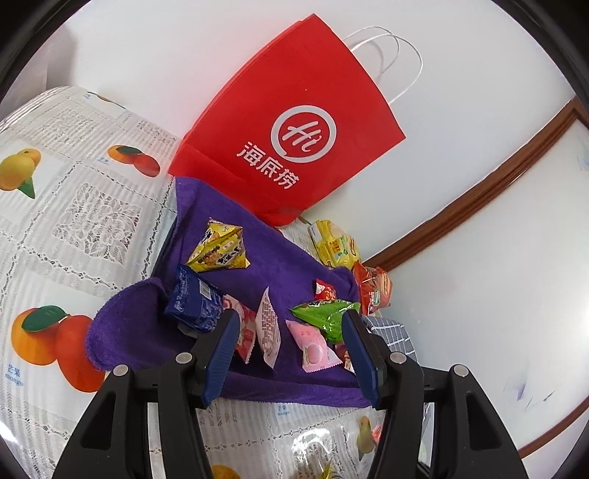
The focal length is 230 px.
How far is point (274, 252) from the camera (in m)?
0.319
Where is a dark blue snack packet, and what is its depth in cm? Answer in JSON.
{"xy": [195, 303], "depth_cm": 15.0}
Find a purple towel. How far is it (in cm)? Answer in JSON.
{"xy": [129, 331], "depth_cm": 10.4}
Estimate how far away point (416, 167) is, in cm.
46.7
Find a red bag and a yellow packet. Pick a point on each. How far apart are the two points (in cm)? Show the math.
Red bag: pixel (301, 118), depth: about 23.5 cm
Yellow packet: pixel (221, 248), depth: about 19.5 cm
Offset in the image plane: about 17.4 cm
Depth offset = 23.5 - 19.5 = 4.0 cm
Straight-line distance = sqrt(offset in the image plane^2 + depth offset^2) = sqrt(17.4^2 + 4.0^2) = 17.9 cm
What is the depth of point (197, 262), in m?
0.193
